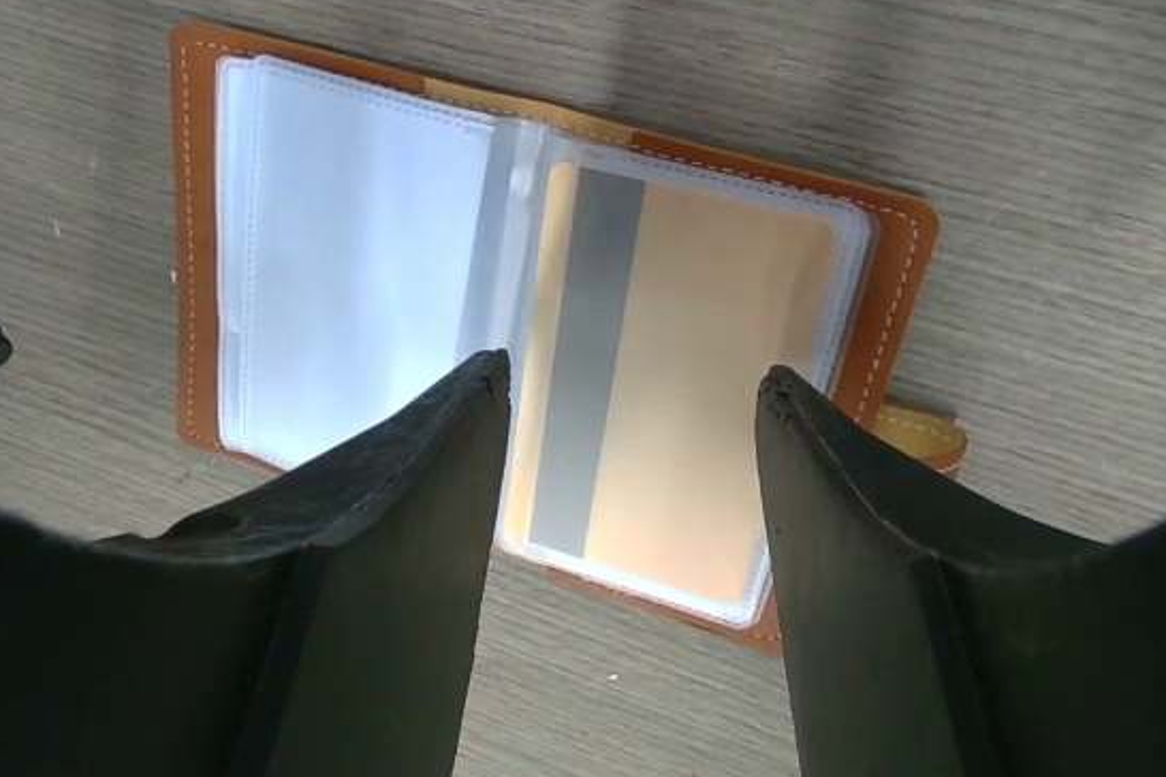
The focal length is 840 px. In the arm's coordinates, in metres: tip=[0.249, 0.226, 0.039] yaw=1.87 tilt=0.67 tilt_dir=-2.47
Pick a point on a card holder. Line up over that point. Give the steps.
Card holder: pixel (387, 223)
Spot straight below the gripper: (651, 354)
Error right in the image: about -0.056 m
Error up in the image: about 0.023 m
Image right, in the arm's axes = (cos(yaw), sin(yaw)) = (cos(1.87), sin(1.87)) = (-0.295, 0.956)
Image up, in the arm's axes = (-sin(yaw), cos(yaw)) = (-0.956, -0.295)
Move = error right * image right + error up * image up = -0.056 * (-0.295, 0.956) + 0.023 * (-0.956, -0.295) = (-0.005, -0.060) m
Target = tip + move = (0.249, 0.226) + (-0.005, -0.060) = (0.244, 0.166) m
Distance to move = sqrt((-0.005)^2 + (-0.060)^2) = 0.060 m
Lined up already (within 0.02 m)? 0.060 >= 0.02, so no
